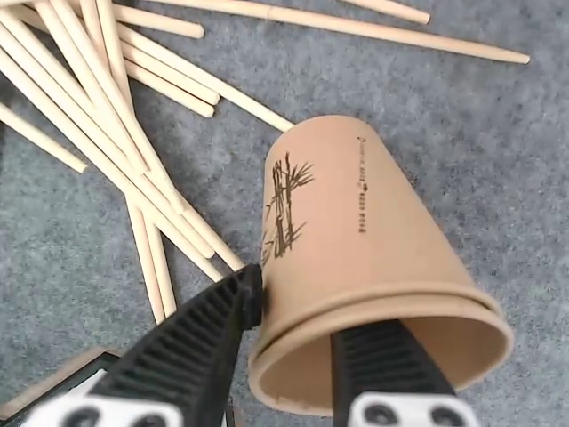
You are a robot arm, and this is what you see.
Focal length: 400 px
The spot at 248,126 vs the spot at 535,181, which is nearer the lens?
Answer: Between the spot at 248,126 and the spot at 535,181, the one closer to the camera is the spot at 248,126.
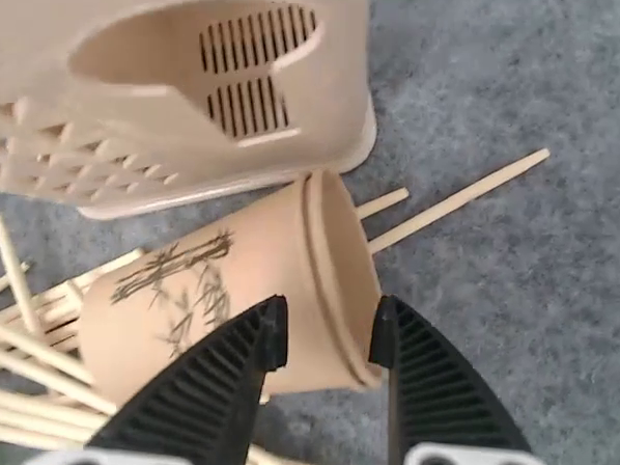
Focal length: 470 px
The spot at 218,284 vs the spot at 229,335, which is nearer the lens?
Answer: Between the spot at 218,284 and the spot at 229,335, the one closer to the camera is the spot at 229,335.
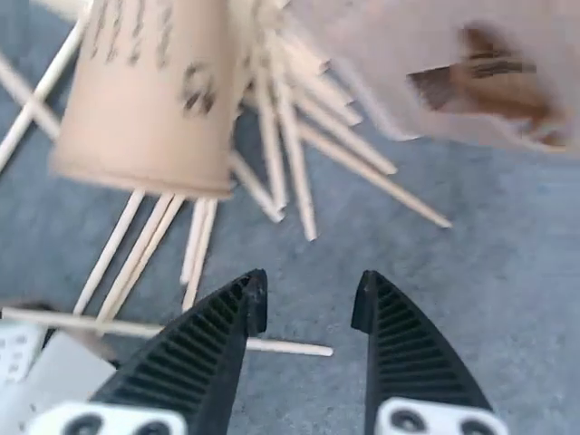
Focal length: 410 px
The spot at 209,285 vs the spot at 471,345, which is nearer the lens?
Answer: Between the spot at 209,285 and the spot at 471,345, the one closer to the camera is the spot at 209,285.
